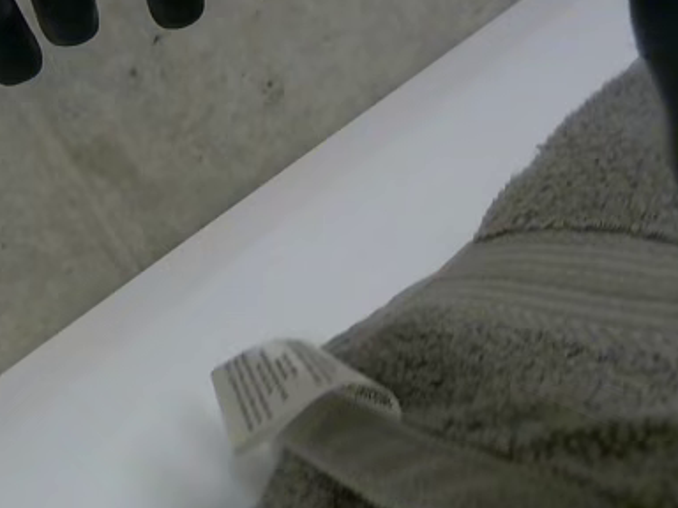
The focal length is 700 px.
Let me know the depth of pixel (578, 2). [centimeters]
66.3 centimeters
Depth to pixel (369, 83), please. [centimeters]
73.8 centimeters
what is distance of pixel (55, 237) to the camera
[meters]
0.578 meters
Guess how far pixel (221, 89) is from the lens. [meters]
0.651 meters
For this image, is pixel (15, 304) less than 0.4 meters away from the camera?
nope
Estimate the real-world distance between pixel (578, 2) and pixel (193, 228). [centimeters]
41.8 centimeters
